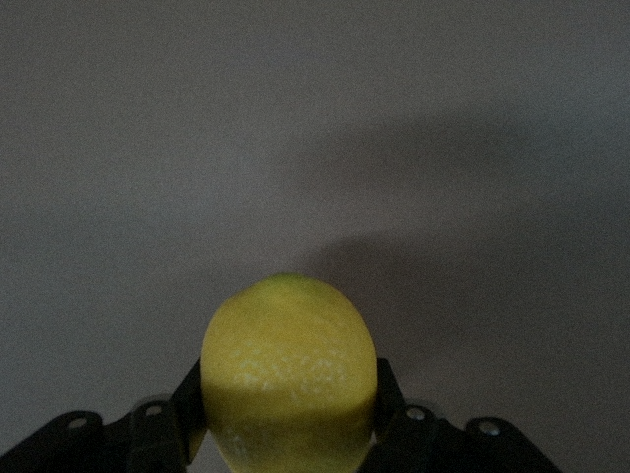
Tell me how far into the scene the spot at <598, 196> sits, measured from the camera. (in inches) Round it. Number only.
7
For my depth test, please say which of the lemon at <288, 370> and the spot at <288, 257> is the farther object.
spot at <288, 257>
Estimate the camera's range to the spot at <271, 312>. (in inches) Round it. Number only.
5
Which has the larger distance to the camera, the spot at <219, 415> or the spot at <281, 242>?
spot at <281, 242>
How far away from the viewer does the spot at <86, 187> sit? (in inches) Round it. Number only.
8
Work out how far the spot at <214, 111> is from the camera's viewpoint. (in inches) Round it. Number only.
7
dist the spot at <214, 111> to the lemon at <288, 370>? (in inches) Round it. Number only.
5
